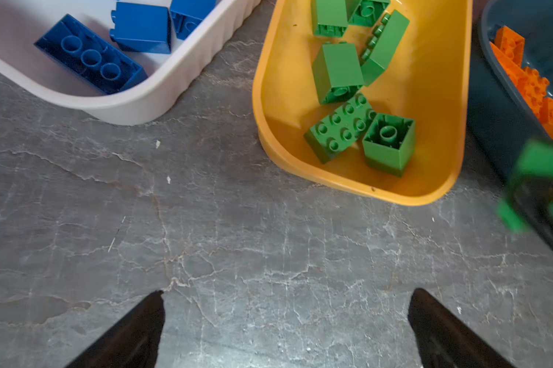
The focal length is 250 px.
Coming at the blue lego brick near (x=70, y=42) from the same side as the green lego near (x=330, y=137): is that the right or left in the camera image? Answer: Right
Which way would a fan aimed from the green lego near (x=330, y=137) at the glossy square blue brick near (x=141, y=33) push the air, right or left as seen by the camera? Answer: Left
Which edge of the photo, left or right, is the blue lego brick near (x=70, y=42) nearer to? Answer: Left
